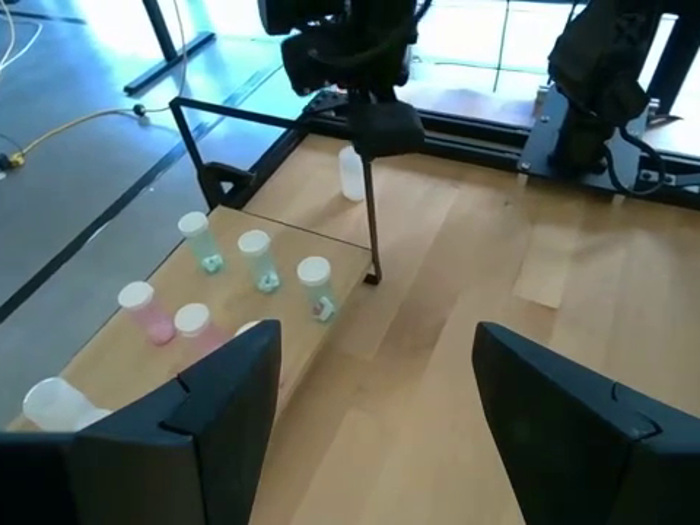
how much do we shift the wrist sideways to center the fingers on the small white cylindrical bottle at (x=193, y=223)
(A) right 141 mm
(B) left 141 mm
(B)

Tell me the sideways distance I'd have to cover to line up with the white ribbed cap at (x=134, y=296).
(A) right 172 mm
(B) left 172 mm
(B)

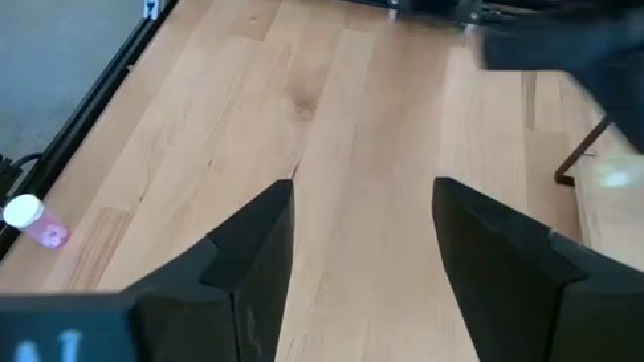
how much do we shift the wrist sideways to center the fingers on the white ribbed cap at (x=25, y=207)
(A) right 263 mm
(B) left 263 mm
(B)

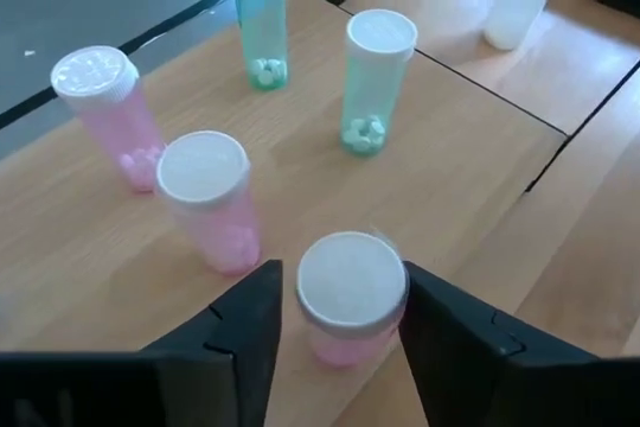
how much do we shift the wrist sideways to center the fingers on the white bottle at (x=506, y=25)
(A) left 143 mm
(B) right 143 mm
(B)

